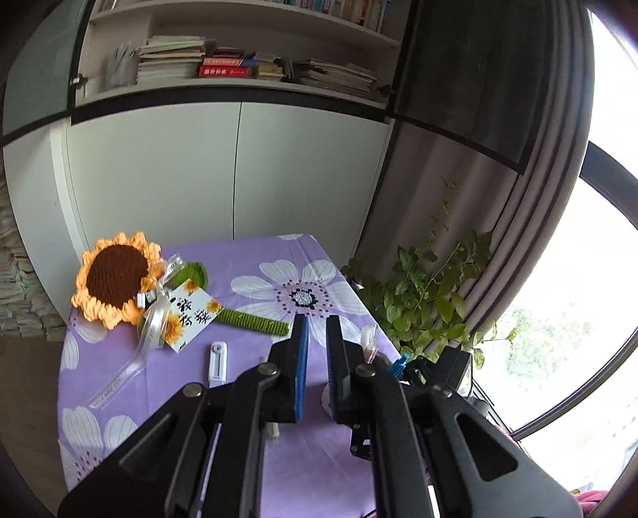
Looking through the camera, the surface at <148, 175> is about 52.5 centimeters away.
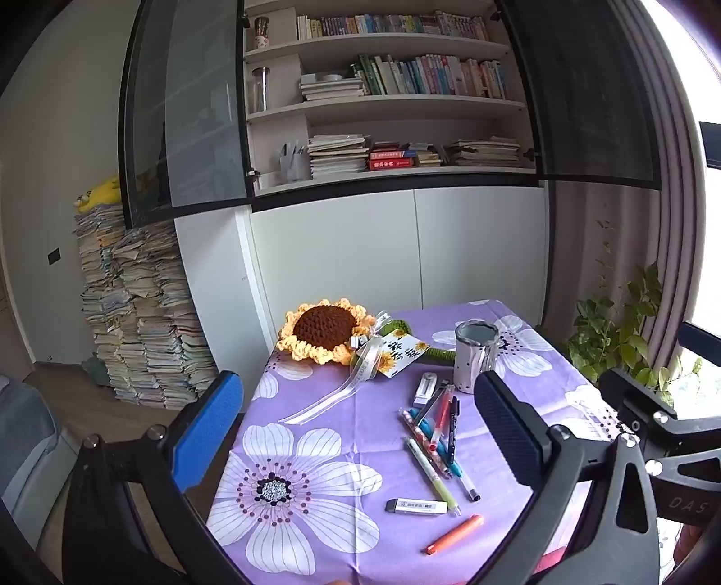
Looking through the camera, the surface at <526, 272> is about 93.2 centimeters away.
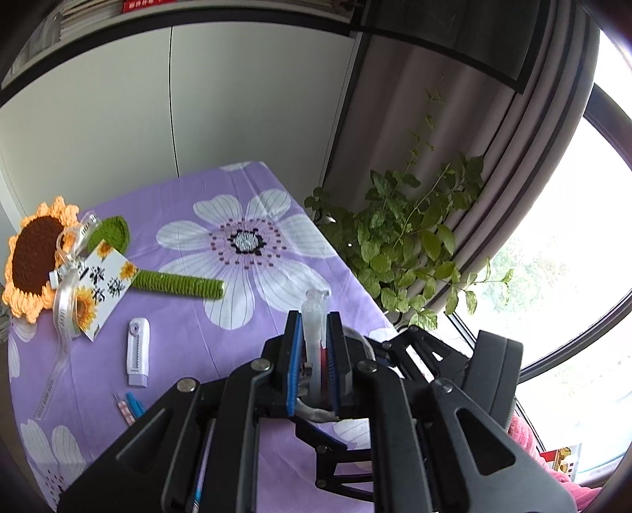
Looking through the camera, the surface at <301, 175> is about 87.6 centimeters away.
